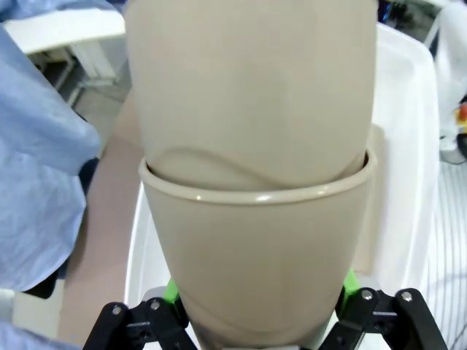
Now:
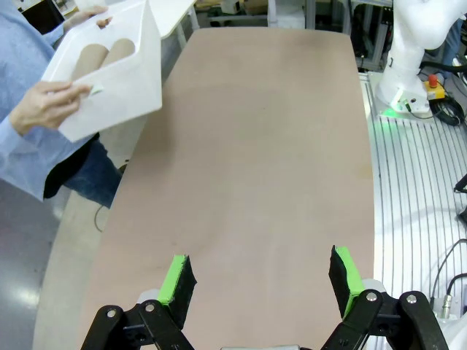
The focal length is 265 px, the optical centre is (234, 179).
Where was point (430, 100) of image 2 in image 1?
[458, 135]
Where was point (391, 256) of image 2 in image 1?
hidden
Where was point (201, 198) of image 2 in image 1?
hidden
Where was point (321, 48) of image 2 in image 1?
hidden
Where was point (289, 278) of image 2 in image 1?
out of view
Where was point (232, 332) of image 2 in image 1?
out of view
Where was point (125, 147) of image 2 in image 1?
hidden
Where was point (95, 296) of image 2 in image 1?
out of view
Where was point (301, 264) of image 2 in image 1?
out of view
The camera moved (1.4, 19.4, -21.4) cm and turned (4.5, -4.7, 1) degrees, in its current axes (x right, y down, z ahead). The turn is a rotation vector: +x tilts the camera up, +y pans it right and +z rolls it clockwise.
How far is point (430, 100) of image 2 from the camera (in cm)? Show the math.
In image 1: (458, 135)
Lens distortion: too large to triangulate
Estimated depth ≈ 79.2 cm
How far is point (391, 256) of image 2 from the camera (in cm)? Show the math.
In image 1: hidden, so can't triangulate
Estimated depth ≈ 58.7 cm
